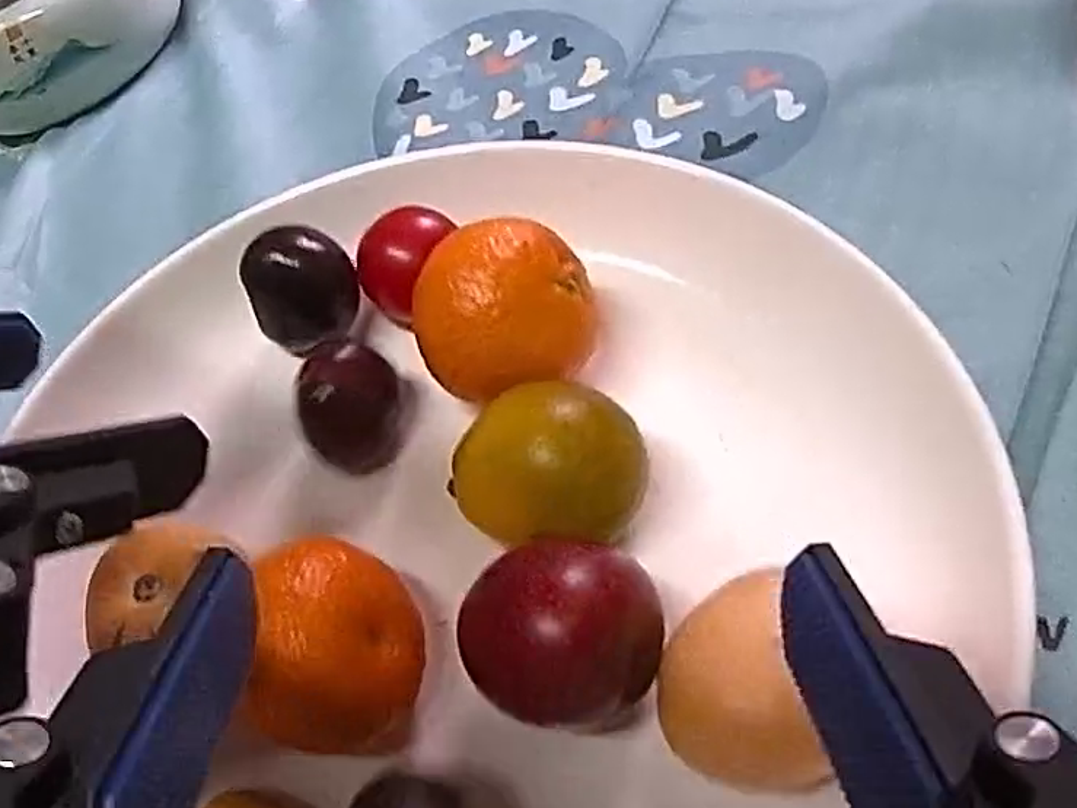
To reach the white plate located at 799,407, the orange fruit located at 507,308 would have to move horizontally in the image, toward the right.
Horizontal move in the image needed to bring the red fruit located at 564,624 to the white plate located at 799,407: right.
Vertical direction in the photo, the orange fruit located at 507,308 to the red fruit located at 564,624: down.
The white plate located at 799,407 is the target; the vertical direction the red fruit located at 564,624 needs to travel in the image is up.
